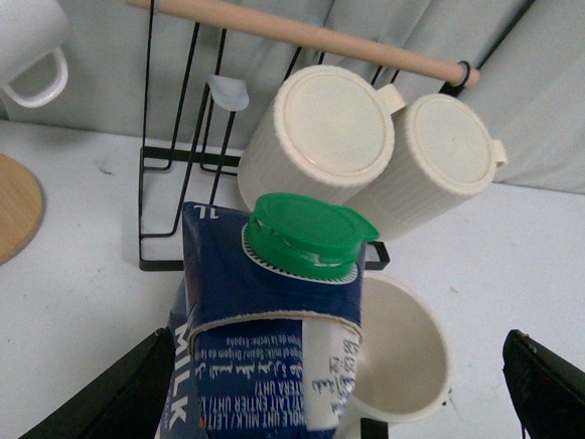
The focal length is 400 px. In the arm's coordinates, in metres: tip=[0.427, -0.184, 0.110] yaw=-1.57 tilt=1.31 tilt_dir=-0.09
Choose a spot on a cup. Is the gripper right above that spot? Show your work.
Cup: pixel (16, 34)
Where the gripper would land: (330, 331)
Gap right in the picture ≈ -0.152 m
Gap up in the picture ≈ 0.169 m
Picture right, in the arm's axes = (cos(yaw), sin(yaw)) = (cos(-1.57), sin(-1.57)) = (0.001, -1.000)
Picture up, in the arm's axes = (-sin(yaw), cos(yaw)) = (1.000, 0.001)
Move = gap right * picture right + gap up * picture up = -0.152 * (0.001, -1.000) + 0.169 * (1.000, 0.001) = (0.169, 0.152) m
Goal = tip + move = (0.427, -0.184) + (0.169, 0.152) = (0.596, -0.032) m
Distance to move = sqrt(0.169^2 + 0.152^2) = 0.227 m
Lined up (within 0.02 m)? 0.227 >= 0.02, so no
